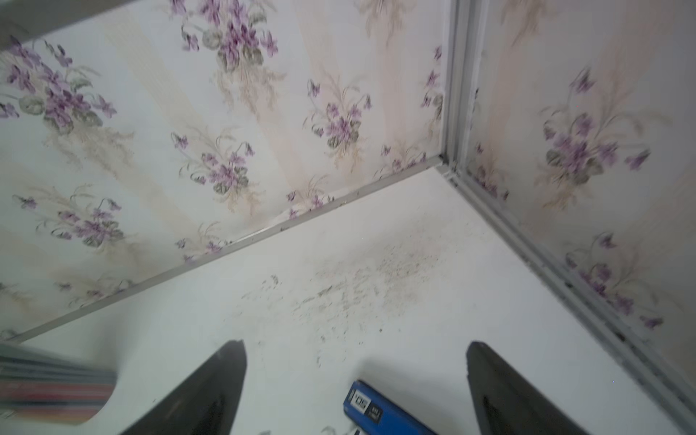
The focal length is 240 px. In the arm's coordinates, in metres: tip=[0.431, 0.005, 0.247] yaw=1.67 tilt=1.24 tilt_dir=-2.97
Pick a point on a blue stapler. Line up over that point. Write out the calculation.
Blue stapler: at (376, 410)
Going straight down, the gripper lands at: (391, 430)
Offset right in the image ≈ -0.013 m
Offset up in the image ≈ 0.013 m
Image right, in the arm's axes = (cos(yaw), sin(yaw)) = (cos(1.67), sin(1.67)) = (-0.099, 0.995)
Image up, in the arm's axes = (-sin(yaw), cos(yaw)) = (-0.995, -0.099)
Move = offset right × image right + offset up × image up = -0.013 × (-0.099, 0.995) + 0.013 × (-0.995, -0.099) = (-0.012, -0.014) m
Target = tip + move = (0.431, 0.005) + (-0.012, -0.014) = (0.419, -0.009) m
Length of the move = √((-0.012)² + (-0.014)²) = 0.018 m
Lined up to begin with (within 0.02 m)? 0.018 < 0.02, so yes
